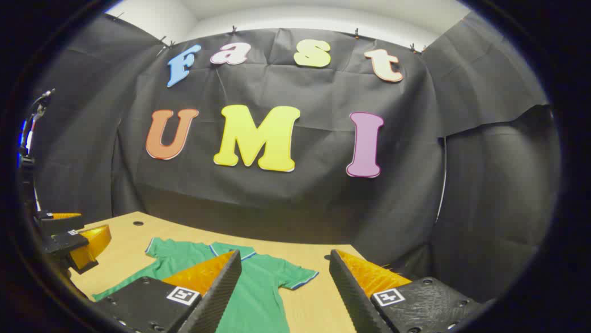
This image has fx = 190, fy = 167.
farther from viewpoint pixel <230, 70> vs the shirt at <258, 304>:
pixel <230, 70>
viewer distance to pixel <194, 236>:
635 mm
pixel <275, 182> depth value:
732 mm
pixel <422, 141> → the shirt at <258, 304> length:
961 mm
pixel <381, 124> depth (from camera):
720 mm
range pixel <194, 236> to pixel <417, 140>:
1120 mm
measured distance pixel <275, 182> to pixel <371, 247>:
554 mm
